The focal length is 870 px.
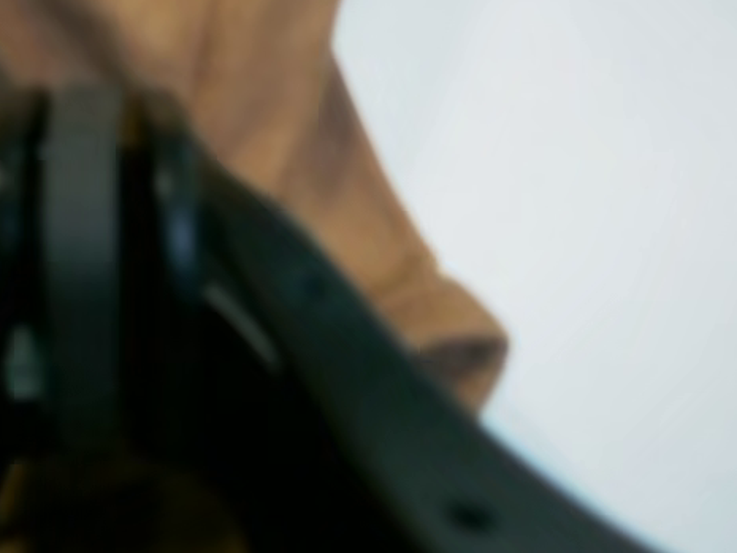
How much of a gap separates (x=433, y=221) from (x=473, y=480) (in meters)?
0.090

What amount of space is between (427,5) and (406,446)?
0.365 ft

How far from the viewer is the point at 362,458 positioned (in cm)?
6.4

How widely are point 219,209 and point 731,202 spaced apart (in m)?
0.115

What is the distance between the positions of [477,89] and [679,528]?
0.253 ft

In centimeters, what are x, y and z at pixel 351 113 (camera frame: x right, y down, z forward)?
(-0.3, -2.5, 13.8)

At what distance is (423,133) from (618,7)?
0.156 feet

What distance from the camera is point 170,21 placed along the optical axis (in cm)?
11.5

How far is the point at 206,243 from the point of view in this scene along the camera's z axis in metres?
0.086

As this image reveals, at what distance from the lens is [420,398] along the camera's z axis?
72mm

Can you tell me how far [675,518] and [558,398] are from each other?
2.6 centimetres

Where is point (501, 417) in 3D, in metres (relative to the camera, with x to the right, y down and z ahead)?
(0.019, 0.022, 0.150)

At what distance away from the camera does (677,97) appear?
0.574 feet

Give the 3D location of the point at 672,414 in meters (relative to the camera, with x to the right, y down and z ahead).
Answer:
(0.047, 0.022, 0.162)

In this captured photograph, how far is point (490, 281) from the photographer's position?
15.4cm

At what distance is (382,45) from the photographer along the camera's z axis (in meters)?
0.155

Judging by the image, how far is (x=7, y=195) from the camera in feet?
0.278

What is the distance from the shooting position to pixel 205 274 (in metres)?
0.084
